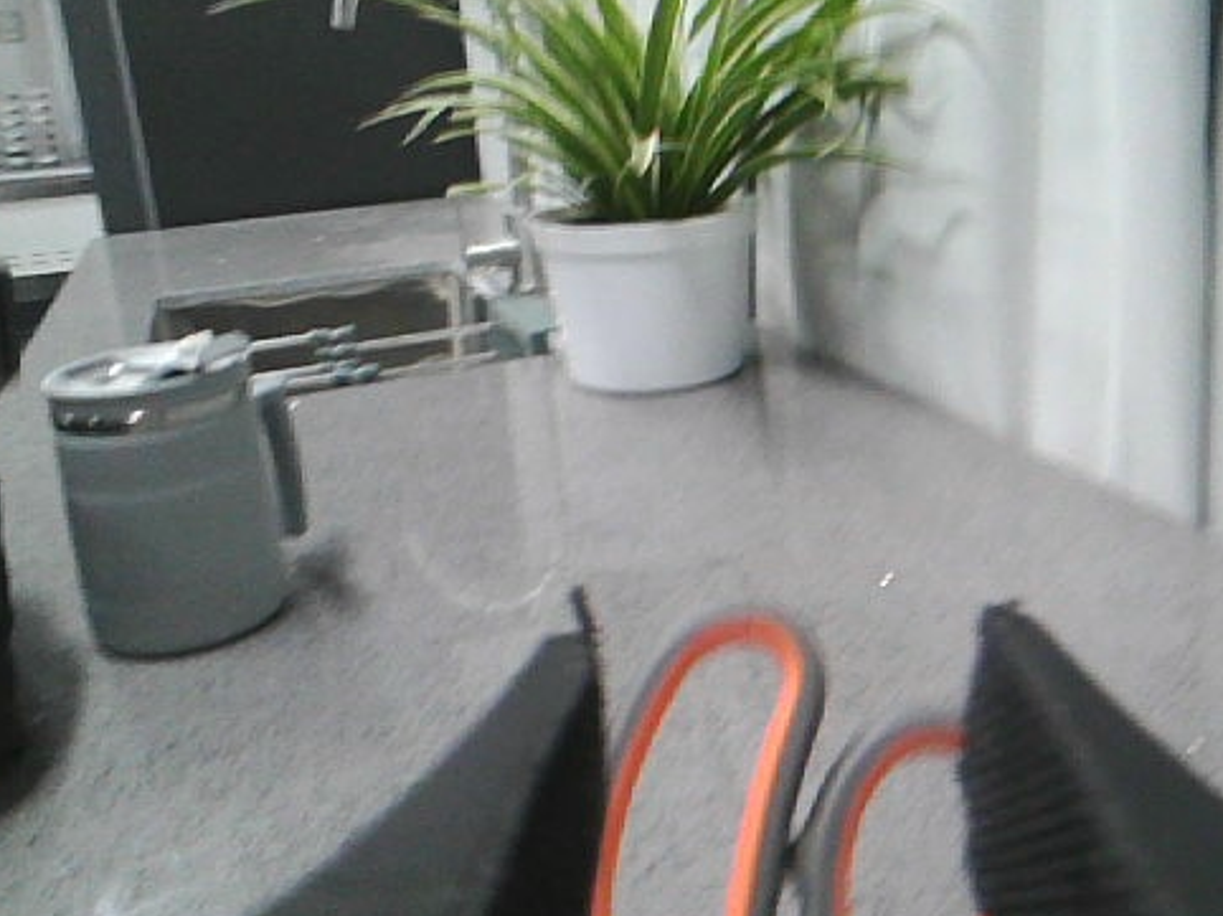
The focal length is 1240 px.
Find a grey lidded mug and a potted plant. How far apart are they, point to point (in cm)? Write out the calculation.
Grey lidded mug: pixel (163, 506), depth ≈ 56.0 cm
Potted plant: pixel (645, 287), depth ≈ 92.7 cm
Offset in the image plane ≈ 21.1 cm
Depth offset = 92.7 - 56.0 = 36.7 cm
Total distance = sqrt(offset in the image plane^2 + depth offset^2) = sqrt(21.1^2 + 36.7^2) = 42.3 cm
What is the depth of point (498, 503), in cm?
75.7
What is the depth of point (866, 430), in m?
0.858
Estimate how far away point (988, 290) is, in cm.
81.8
